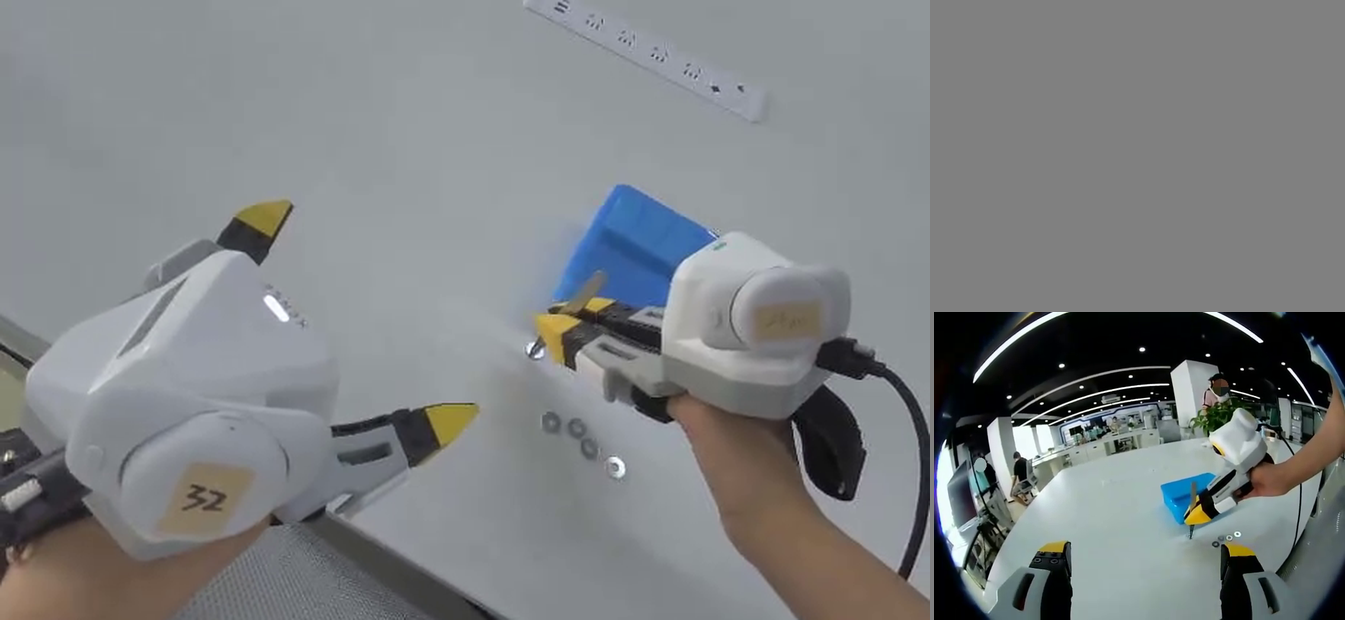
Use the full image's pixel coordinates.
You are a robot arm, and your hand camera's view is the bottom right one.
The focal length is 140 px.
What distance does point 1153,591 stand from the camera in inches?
6.39

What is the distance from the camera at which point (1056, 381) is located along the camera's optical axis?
2107mm

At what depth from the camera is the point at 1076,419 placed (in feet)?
15.420

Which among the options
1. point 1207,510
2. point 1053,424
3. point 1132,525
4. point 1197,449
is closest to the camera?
point 1207,510

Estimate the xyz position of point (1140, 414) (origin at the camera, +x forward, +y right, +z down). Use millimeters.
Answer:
(4948, -273, -2552)

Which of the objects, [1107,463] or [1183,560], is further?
[1107,463]

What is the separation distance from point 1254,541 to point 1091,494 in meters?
0.560

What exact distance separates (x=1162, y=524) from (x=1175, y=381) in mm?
3825

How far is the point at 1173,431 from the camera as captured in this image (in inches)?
104.57

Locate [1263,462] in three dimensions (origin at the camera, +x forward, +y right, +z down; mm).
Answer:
(143, 170, -24)

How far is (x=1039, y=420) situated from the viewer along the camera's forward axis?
385.7 cm

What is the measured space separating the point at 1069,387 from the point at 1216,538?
4.486m

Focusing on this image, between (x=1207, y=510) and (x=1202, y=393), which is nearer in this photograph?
(x=1207, y=510)

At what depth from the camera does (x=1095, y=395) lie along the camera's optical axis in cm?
387.8

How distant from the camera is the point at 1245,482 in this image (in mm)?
152

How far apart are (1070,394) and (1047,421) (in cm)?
214.9

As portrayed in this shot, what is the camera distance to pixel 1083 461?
249.8 cm

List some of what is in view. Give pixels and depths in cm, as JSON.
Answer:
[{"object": "table", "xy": [1115, 524], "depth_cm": 33.6}, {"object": "green leafy plant", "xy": [1220, 415], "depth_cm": 57.0}, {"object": "thin metal tweezers", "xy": [1194, 494], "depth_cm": 22.9}]
